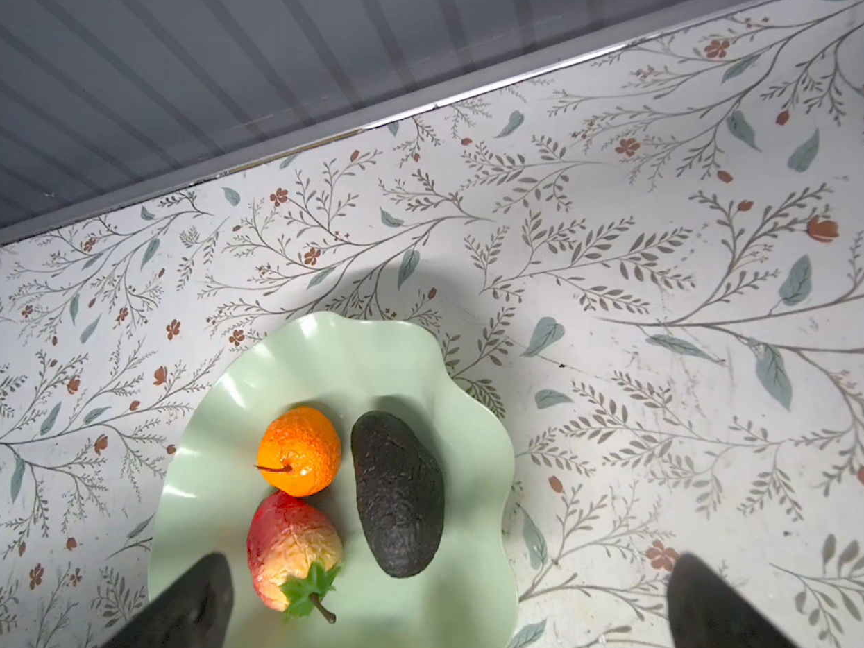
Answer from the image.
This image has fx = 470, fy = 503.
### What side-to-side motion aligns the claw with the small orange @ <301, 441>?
9.2 centimetres to the left

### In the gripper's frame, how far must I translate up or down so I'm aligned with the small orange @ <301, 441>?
11.0 centimetres down

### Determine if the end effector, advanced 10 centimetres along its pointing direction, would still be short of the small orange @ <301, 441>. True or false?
true

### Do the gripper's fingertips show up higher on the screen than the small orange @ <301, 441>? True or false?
false

